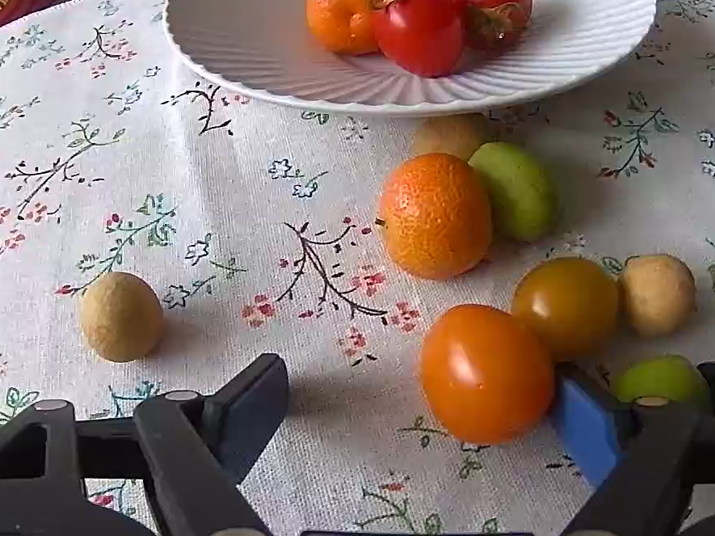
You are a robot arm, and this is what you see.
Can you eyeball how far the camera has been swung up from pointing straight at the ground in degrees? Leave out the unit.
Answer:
38
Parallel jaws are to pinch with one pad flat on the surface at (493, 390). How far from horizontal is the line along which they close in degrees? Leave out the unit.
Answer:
59
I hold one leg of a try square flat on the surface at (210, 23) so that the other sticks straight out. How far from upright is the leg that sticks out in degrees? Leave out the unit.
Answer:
30
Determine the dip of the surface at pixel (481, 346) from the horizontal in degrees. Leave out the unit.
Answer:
9
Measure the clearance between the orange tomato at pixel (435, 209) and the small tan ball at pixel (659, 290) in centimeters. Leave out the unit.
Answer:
3.9
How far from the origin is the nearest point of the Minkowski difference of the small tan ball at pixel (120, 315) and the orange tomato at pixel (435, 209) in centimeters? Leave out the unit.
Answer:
6.8
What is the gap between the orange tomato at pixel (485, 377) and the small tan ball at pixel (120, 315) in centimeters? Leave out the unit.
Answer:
7.7
